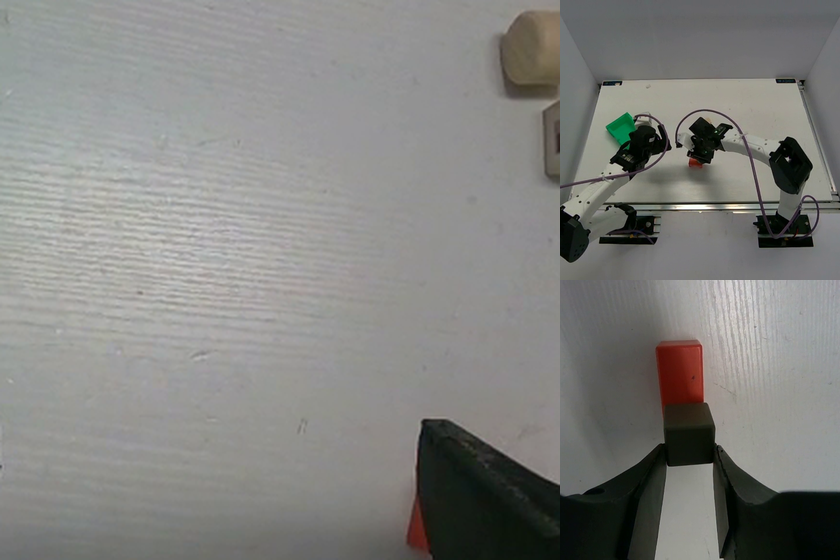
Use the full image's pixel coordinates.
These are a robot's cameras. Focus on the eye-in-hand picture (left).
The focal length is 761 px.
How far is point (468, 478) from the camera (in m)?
0.116
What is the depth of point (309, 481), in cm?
29.8
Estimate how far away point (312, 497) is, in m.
0.298
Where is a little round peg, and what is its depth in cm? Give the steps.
Location: (551, 47)
Opposite edges: (551, 10), (551, 85)
Span in the image = 85 − 10 = 75 px
Actual span ≈ 2.9 cm
Depth = focal length × actual span / span in the image = 761 × 2.9 / 75 = 29.4 cm
